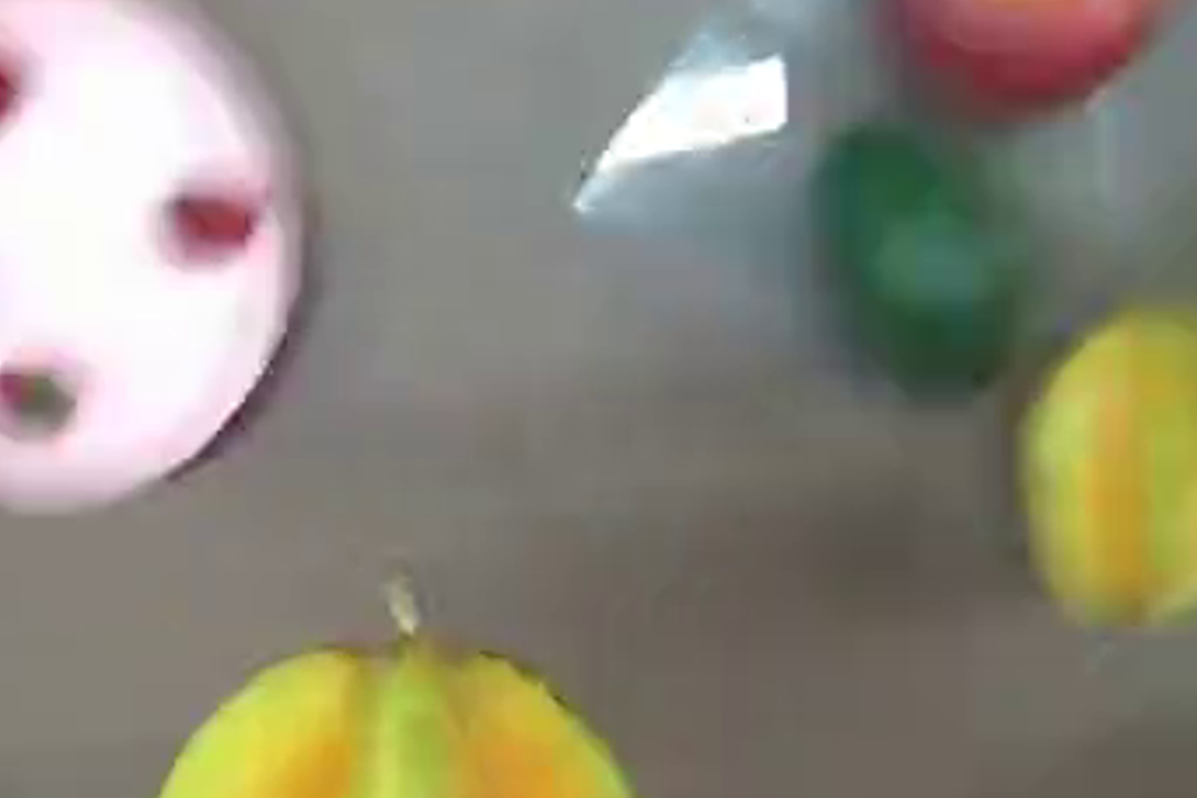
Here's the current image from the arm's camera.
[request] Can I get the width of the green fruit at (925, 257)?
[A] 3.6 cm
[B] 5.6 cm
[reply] [B] 5.6 cm
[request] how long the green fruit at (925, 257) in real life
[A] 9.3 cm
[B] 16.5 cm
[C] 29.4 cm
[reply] [A] 9.3 cm
